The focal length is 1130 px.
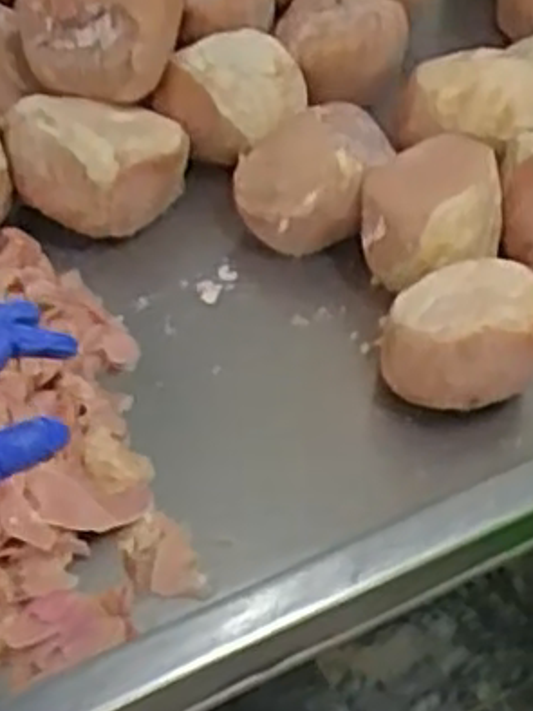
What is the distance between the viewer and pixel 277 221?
1010 millimetres

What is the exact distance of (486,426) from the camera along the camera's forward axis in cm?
89.2

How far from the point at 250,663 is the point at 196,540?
117mm

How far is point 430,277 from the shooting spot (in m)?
0.930

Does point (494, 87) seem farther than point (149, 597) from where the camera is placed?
Yes

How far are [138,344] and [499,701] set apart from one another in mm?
954

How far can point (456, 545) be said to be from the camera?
2.548 ft

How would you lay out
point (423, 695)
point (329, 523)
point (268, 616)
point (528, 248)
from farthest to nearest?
1. point (423, 695)
2. point (528, 248)
3. point (329, 523)
4. point (268, 616)

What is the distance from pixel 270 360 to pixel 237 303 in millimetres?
72

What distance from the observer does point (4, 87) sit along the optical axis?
1.051 m

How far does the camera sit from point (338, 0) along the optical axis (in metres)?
1.129

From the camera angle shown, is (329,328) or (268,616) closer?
(268,616)

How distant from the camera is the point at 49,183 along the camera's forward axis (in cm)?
99.2

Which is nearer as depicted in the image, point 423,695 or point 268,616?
point 268,616

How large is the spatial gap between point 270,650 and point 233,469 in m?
0.181

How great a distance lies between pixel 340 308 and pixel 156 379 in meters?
0.175

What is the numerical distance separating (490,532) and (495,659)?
0.928 meters

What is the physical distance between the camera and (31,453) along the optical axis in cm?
55.4

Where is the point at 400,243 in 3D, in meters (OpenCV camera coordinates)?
(0.106, -0.087, 0.933)

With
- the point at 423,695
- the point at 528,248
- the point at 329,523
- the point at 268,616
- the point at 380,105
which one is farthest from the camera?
the point at 423,695

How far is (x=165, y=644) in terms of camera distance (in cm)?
68.5

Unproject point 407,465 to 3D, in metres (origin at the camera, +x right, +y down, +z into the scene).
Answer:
(0.107, 0.085, 0.866)

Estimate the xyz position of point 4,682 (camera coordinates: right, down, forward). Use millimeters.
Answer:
(-170, 211, 708)
